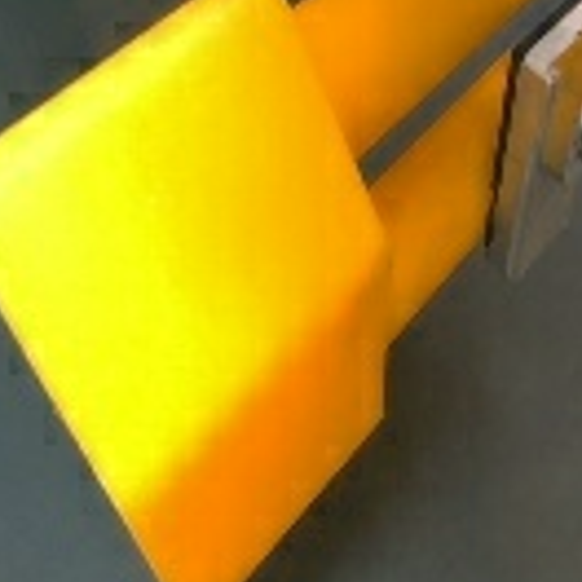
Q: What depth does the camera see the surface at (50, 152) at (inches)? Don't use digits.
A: three inches
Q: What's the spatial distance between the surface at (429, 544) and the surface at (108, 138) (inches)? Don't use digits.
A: four inches
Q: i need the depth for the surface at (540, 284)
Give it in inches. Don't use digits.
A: seven inches
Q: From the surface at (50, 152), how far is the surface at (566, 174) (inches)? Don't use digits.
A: three inches
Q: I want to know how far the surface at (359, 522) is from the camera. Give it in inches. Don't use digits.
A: six inches
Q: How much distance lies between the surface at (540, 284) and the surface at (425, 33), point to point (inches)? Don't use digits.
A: three inches
